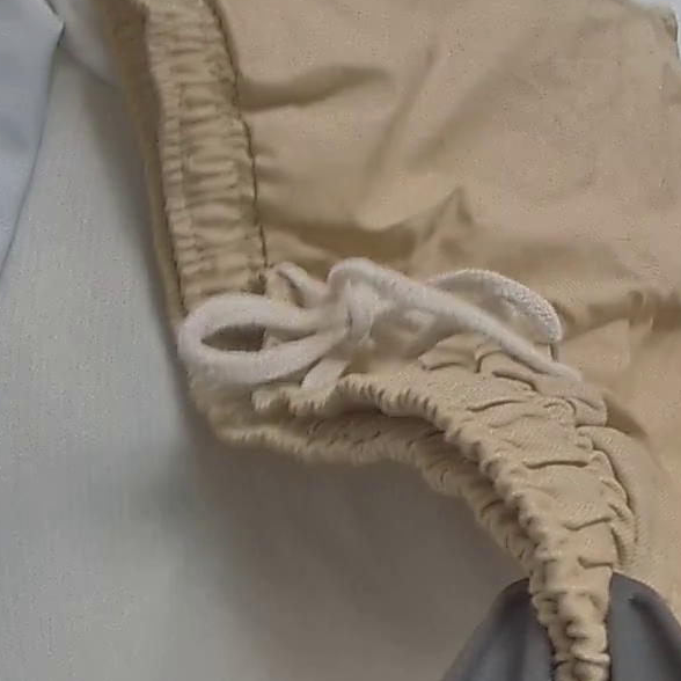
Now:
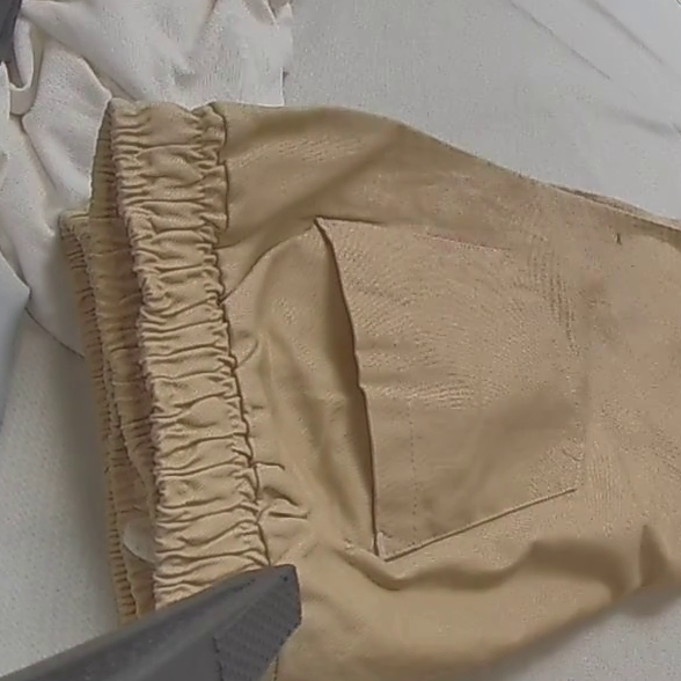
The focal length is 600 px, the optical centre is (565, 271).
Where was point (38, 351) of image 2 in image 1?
[72, 78]
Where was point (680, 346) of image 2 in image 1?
[655, 119]
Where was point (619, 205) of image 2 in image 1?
out of view
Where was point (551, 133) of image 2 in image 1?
out of view
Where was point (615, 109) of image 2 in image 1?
out of view
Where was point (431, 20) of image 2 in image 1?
out of view
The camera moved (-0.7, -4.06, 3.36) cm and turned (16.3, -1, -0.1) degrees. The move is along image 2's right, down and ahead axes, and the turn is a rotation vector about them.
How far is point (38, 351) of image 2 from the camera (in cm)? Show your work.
Same point in image 1: (72, 78)
Lens distortion: too large to triangulate
Estimated depth ≈ 14.5 cm
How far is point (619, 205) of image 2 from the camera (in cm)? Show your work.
Same point in image 1: out of view, so can't triangulate
Estimated depth ≈ 46.9 cm
